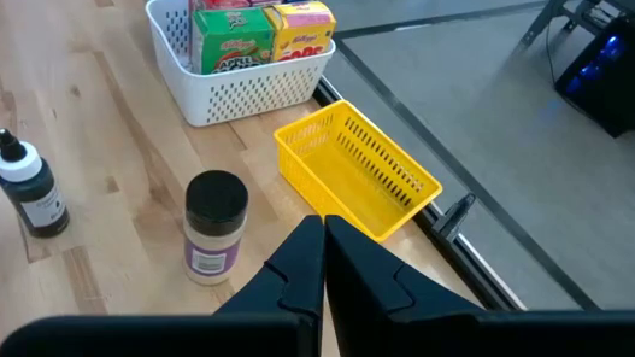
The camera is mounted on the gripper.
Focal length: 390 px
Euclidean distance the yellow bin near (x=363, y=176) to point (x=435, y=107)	1.69 metres
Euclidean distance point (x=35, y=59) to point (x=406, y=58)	2.05 metres
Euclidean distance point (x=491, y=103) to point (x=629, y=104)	0.70 metres
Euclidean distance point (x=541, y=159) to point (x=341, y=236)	2.18 metres
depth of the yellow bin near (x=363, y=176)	0.46 metres
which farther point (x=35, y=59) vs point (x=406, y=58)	point (x=406, y=58)
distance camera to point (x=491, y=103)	2.18 metres
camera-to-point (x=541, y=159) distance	1.98 metres
